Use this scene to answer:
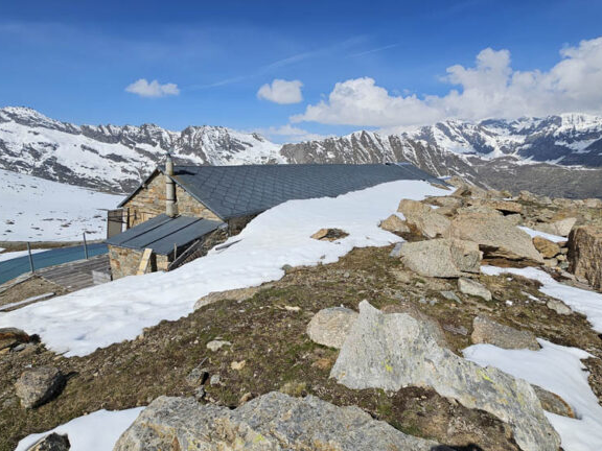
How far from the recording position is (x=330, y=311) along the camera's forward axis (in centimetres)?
627

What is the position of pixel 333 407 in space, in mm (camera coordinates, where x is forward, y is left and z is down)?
(3650, -382, 2149)

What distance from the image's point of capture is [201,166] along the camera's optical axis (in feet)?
81.3

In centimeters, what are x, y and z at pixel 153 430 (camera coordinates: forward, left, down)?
(349, 169, 234)

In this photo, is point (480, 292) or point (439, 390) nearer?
point (439, 390)

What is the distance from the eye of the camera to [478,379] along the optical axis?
4.15 metres

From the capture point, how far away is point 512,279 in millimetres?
9644

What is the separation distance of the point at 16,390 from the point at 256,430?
5.25 m

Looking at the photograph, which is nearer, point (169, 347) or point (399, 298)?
point (169, 347)

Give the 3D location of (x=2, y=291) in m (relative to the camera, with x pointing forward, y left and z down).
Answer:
(16.67, 16.47, 3.66)

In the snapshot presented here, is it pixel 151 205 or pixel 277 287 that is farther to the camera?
pixel 151 205

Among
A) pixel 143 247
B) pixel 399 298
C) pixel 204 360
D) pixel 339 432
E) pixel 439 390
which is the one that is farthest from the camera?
pixel 143 247

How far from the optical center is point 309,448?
3.10 m

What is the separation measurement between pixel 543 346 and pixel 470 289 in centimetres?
229

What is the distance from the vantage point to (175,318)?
8.24 m

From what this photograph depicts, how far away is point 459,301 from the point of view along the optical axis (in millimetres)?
7953

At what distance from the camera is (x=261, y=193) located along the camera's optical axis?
23331 mm

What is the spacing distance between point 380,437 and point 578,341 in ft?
19.6

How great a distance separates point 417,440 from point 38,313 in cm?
1109

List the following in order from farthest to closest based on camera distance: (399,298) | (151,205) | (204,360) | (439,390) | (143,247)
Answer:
(151,205), (143,247), (399,298), (204,360), (439,390)

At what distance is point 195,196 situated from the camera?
745 inches

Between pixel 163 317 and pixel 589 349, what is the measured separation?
9744 millimetres

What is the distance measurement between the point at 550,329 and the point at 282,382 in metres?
6.21
